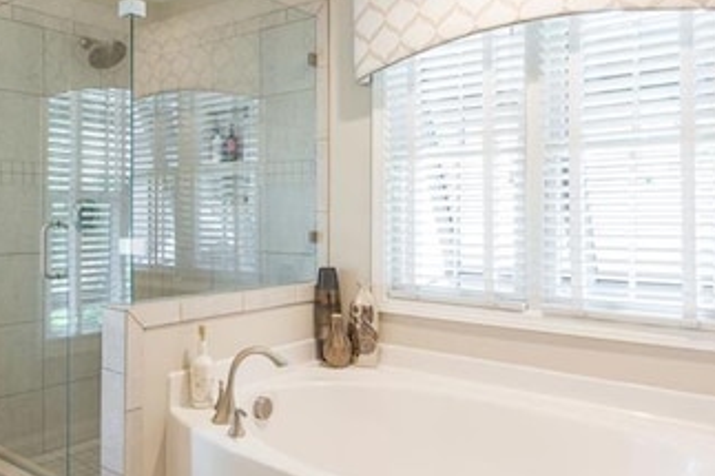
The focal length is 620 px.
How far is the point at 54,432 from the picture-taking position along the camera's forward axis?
2.41 meters

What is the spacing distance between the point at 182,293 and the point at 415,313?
40.2 inches

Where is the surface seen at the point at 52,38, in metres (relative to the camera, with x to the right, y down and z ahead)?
(-1.33, -0.87, 2.51)

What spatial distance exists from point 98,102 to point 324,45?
1171 millimetres

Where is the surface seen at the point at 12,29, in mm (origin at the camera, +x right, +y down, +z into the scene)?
(-1598, -966, 2636)

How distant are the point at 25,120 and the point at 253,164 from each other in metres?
1.06

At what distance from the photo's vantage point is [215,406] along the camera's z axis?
2.16 metres

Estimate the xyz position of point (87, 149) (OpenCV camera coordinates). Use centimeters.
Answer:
(-110, -36, 236)

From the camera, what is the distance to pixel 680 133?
2.31 metres

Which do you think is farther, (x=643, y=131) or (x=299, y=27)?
(x=299, y=27)

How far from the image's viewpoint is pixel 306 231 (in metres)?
3.03

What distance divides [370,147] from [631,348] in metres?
1.30

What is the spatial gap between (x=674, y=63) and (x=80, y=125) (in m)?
2.15

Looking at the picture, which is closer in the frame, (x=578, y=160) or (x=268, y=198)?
(x=578, y=160)

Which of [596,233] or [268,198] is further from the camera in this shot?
[268,198]

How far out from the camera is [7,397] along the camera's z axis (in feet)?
8.59

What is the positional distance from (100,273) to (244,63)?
1227mm

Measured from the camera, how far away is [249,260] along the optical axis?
2.81m

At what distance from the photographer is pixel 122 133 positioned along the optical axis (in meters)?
2.27

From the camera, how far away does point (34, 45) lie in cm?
258

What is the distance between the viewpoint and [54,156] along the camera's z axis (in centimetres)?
248
